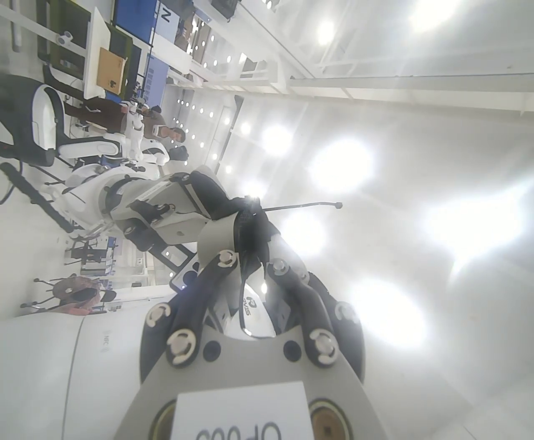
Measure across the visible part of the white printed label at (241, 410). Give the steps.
Physical size ≈ 3.3 cm
Edge pixels: (175, 410), (308, 410)
Size in pixels = 308 - 175 = 133 px
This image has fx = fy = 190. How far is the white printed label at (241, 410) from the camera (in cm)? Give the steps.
Distance from the camera = focal length · physical size / size in pixels = 190 · 3.3 / 133 = 4.7 cm
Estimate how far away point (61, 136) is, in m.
1.78
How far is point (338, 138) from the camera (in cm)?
363.7
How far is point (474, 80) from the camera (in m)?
2.22
